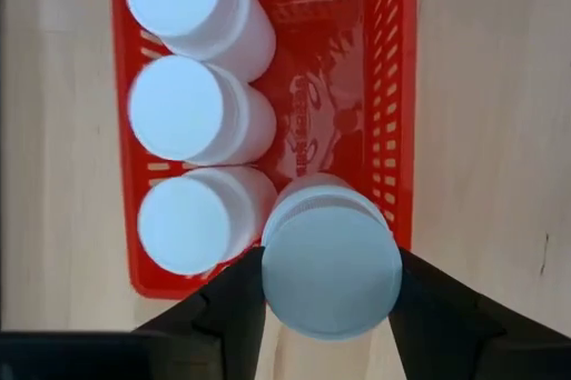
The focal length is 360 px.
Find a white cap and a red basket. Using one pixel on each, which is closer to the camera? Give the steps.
White cap: pixel (181, 101), depth ≈ 12.1 cm
Red basket: pixel (337, 83), depth ≈ 17.8 cm
Comparison: 12.1 < 17.8
Closer to the camera: white cap
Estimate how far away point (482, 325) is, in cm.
6.2
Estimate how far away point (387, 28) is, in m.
0.145
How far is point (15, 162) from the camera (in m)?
0.218
